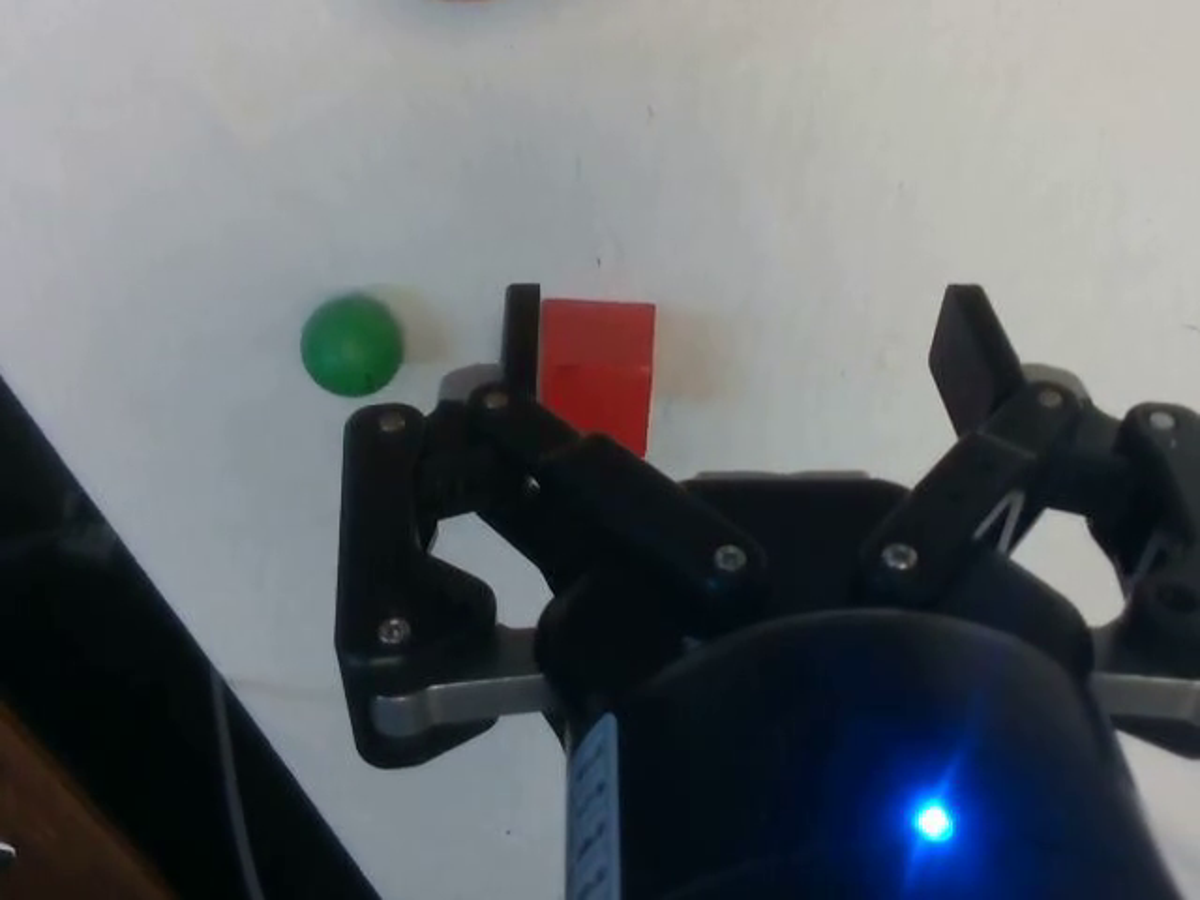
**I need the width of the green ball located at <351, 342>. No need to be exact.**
around 0.04 meters

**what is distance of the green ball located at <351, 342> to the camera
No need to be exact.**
around 0.48 meters

